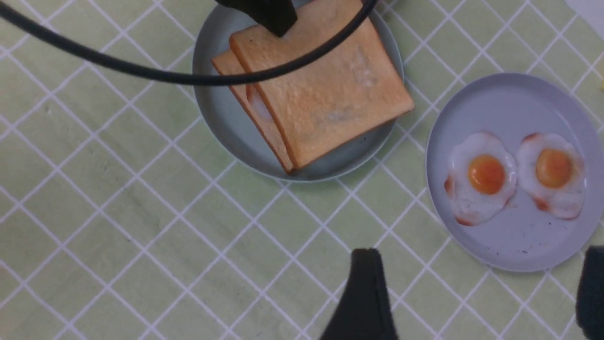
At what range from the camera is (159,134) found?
1.213ft

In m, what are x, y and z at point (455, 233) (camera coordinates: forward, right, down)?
(0.392, 0.132, 0.051)

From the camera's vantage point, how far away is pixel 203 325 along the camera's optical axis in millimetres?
356

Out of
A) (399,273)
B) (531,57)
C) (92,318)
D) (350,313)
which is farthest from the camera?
(531,57)

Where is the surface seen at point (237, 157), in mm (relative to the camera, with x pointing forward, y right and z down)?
(360, -62, -18)

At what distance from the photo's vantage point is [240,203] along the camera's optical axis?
374mm

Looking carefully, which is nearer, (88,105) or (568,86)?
(88,105)

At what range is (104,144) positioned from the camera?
361mm

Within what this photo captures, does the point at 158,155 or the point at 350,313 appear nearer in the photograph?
the point at 350,313

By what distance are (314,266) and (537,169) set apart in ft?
0.777

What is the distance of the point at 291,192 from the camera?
0.383 m

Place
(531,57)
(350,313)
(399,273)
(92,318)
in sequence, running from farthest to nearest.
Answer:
(531,57) → (399,273) → (92,318) → (350,313)

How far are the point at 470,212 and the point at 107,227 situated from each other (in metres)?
0.320

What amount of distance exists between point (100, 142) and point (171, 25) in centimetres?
12.1

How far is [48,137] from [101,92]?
0.183 feet

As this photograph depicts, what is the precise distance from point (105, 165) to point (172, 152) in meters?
0.055

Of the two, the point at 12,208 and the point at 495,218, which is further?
the point at 495,218

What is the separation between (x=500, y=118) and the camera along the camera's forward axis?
1.391ft

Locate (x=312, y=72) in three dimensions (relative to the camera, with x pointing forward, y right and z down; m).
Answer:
(0.353, 0.001, -0.087)

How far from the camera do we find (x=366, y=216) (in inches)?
15.44

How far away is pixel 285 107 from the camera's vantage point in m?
0.341

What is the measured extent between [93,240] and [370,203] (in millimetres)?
238

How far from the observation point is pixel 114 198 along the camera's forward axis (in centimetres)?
35.7
